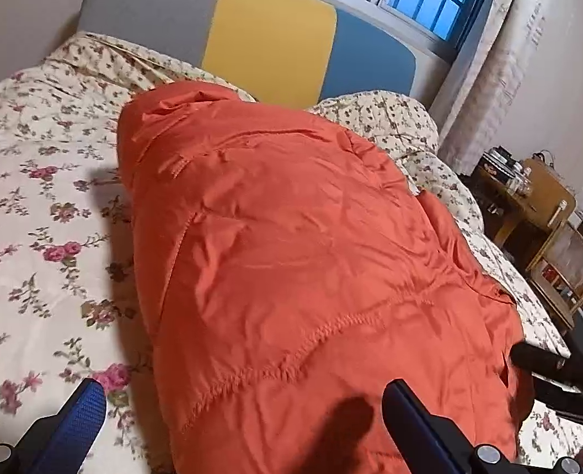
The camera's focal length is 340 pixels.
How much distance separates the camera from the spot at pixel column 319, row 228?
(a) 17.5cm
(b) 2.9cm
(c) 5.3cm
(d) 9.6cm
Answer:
a
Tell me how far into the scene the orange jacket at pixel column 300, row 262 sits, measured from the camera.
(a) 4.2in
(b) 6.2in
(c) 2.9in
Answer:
b
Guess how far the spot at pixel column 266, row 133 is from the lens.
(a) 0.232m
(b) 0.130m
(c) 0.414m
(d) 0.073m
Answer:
a
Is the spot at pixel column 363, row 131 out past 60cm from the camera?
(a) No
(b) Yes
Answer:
b
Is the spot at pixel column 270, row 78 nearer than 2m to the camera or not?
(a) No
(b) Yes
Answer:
b
